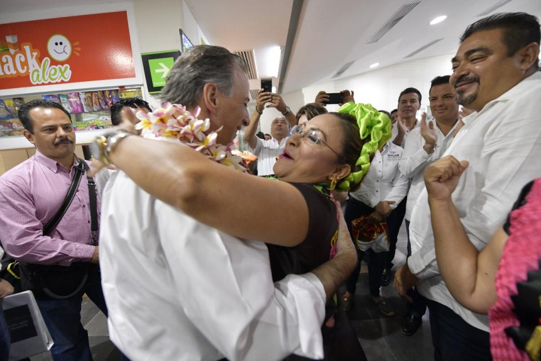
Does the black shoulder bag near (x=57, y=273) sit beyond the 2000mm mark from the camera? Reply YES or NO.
NO
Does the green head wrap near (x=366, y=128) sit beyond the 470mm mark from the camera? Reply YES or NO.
YES
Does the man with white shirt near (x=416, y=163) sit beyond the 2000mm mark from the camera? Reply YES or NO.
NO
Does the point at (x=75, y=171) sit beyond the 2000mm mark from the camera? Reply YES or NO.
NO
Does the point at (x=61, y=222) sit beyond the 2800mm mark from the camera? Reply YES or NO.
NO
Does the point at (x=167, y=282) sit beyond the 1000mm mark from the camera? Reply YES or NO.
NO
